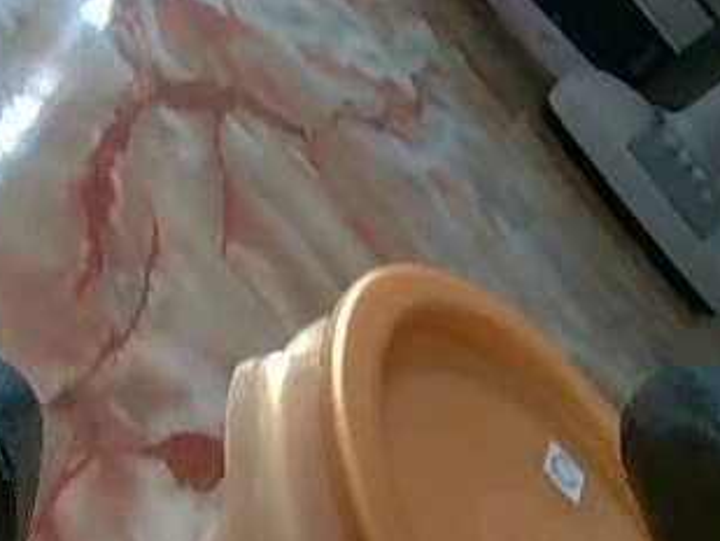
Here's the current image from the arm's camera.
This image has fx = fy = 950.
**Estimate how far from the lens the point at (609, 148) is. Report lengths in mm.**
753

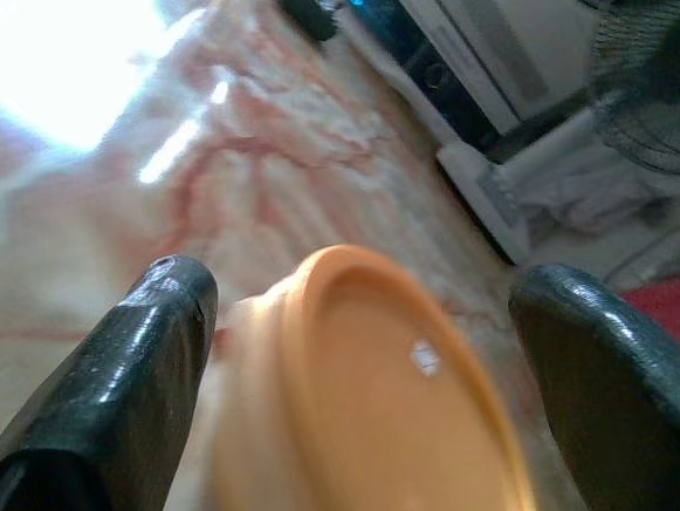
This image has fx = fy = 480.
**Estimate how far from the lens the orange container located at (387, 404) is. Report lengths in mm.**
156

